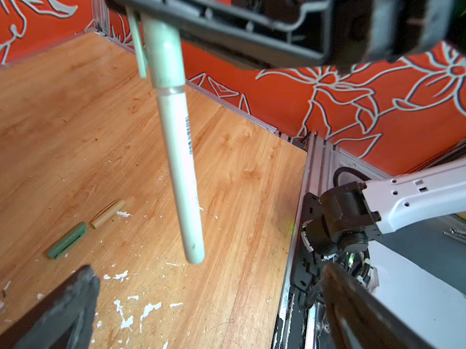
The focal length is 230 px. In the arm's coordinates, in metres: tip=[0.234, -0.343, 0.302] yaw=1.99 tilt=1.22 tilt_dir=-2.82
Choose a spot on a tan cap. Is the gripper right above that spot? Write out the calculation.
Tan cap: at (108, 214)
Spot straight below the gripper: (153, 336)
Gap right in the picture ≈ -0.096 m
Gap up in the picture ≈ 0.143 m
Picture right, in the arm's axes = (cos(yaw), sin(yaw)) = (cos(1.99), sin(1.99)) = (-0.407, 0.913)
Picture up, in the arm's axes = (-sin(yaw), cos(yaw)) = (-0.913, -0.407)
Move = gap right × picture right + gap up × picture up = -0.096 × (-0.407, 0.913) + 0.143 × (-0.913, -0.407) = (-0.091, -0.146) m
New position = tip + move = (0.234, -0.343) + (-0.091, -0.146) = (0.143, -0.489) m
Length of the move = √((-0.091)² + (-0.146)²) = 0.172 m
Lined up (within 0.02 m)? 0.172 ≥ 0.02, so no
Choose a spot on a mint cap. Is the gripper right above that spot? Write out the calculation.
Mint cap: at (162, 55)
Spot straight below the gripper: (153, 336)
Gap right in the picture ≈ -0.032 m, ignoring height (the point only appears right of the landing spot because of the viewpoint)
Gap up in the picture ≈ 0.055 m
Picture right, in the arm's axes = (cos(yaw), sin(yaw)) = (cos(1.99), sin(1.99)) = (-0.407, 0.913)
Picture up, in the arm's axes = (-sin(yaw), cos(yaw)) = (-0.913, -0.407)
Move = gap right × picture right + gap up × picture up = -0.032 × (-0.407, 0.913) + 0.055 × (-0.913, -0.407) = (-0.037, -0.052) m
New position = tip + move = (0.234, -0.343) + (-0.037, -0.052) = (0.197, -0.395) m
Length of the move = √((-0.037)² + (-0.052)²) = 0.064 m
Lined up (within 0.02 m)? 0.064 ≥ 0.02, so no
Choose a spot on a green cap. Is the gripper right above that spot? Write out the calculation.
Green cap: at (67, 241)
Spot straight below the gripper: (153, 336)
Gap right in the picture ≈ -0.141 m
Gap up in the picture ≈ 0.100 m
Picture right, in the arm's axes = (cos(yaw), sin(yaw)) = (cos(1.99), sin(1.99)) = (-0.407, 0.913)
Picture up, in the arm's axes = (-sin(yaw), cos(yaw)) = (-0.913, -0.407)
Move = gap right × picture right + gap up × picture up = -0.141 × (-0.407, 0.913) + 0.100 × (-0.913, -0.407) = (-0.034, -0.169) m
New position = tip + move = (0.234, -0.343) + (-0.034, -0.169) = (0.200, -0.512) m
Length of the move = √((-0.034)² + (-0.169)²) = 0.172 m
Lined up (within 0.02 m)? 0.172 ≥ 0.02, so no
